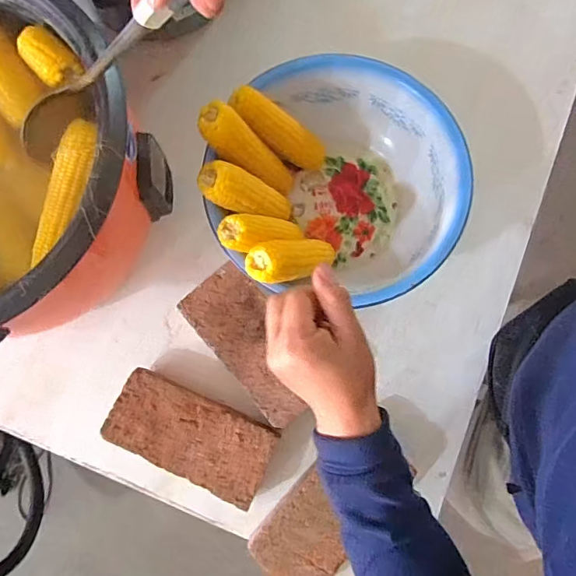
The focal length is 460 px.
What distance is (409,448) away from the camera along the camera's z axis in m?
0.641

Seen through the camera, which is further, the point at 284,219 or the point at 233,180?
the point at 284,219

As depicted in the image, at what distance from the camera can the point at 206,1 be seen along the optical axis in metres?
0.334

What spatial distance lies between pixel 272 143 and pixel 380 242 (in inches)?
8.57

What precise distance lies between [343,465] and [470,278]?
16.68 inches

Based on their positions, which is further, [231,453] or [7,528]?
[7,528]

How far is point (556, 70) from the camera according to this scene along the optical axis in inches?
30.09

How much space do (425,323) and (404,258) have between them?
102mm

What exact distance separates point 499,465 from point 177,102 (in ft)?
2.371

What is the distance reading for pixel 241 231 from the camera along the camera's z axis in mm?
542

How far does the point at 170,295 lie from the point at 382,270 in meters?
0.314

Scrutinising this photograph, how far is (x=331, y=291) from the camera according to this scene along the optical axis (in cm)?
36.2

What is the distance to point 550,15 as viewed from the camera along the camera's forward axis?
78.2 cm

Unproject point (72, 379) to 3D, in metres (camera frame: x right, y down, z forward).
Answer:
(-0.311, 0.132, 0.661)

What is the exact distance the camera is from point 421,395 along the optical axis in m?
0.656

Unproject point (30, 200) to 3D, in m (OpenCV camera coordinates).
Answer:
(-0.295, -0.100, 0.524)

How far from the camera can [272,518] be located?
1.948 ft

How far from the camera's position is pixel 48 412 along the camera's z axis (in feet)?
2.139

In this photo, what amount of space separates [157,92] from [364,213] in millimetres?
382

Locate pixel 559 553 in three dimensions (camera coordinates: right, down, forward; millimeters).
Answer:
(160, 156, 270)

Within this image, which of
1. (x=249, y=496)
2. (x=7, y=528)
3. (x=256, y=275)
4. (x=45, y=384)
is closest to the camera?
(x=256, y=275)

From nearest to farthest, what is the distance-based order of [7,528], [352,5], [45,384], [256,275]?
[256,275] < [45,384] < [352,5] < [7,528]

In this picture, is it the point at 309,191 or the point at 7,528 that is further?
the point at 7,528
